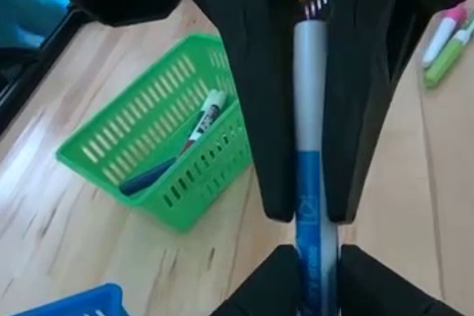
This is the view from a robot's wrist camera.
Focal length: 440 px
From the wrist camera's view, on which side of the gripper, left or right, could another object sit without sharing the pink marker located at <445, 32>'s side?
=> left
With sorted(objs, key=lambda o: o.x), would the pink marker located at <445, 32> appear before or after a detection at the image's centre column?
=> after
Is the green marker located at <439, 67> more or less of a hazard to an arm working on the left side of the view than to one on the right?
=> less
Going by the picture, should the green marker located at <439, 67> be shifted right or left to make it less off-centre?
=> left
